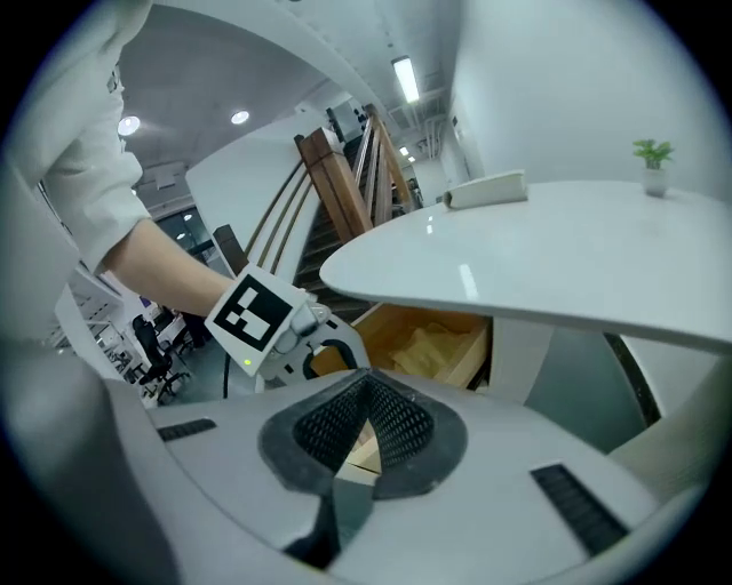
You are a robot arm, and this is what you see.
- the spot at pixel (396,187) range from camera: 101.7 inches
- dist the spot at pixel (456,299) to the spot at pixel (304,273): 85.9 inches
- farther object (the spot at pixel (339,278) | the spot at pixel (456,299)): The spot at pixel (339,278)
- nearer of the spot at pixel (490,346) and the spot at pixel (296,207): The spot at pixel (490,346)
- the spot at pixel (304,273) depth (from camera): 82.7 inches
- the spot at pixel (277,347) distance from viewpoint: 6.1 inches
